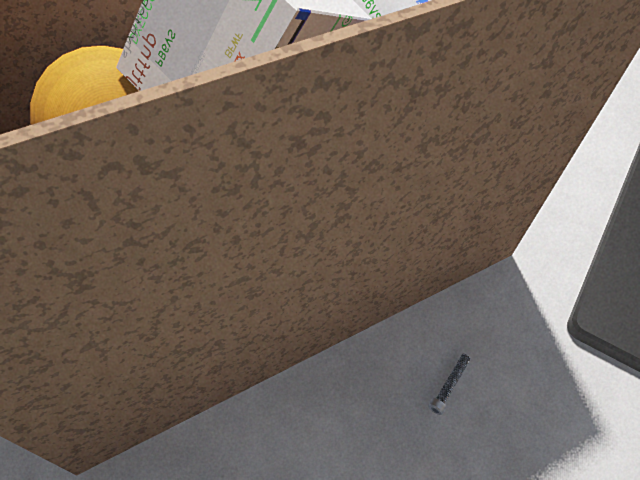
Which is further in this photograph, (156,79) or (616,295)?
(616,295)

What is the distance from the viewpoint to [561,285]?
35.4 cm

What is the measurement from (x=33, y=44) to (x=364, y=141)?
8.83 inches

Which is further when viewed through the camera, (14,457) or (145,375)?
(14,457)

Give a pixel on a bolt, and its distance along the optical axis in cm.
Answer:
(449,386), 30.7 cm

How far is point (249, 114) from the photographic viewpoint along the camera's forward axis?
0.145 m

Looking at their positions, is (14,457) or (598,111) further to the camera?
(14,457)

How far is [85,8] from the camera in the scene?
0.970 ft

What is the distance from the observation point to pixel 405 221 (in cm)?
24.4

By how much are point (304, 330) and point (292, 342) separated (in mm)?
11

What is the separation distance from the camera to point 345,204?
20.6 centimetres

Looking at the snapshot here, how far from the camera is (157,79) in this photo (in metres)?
0.237

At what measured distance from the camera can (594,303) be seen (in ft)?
1.094

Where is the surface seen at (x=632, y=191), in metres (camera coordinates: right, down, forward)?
(0.228, -0.035, 0.386)

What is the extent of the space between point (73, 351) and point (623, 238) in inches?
13.61

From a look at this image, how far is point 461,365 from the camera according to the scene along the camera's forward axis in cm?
31.4

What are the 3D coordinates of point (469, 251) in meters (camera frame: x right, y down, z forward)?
(0.090, 0.007, 0.318)
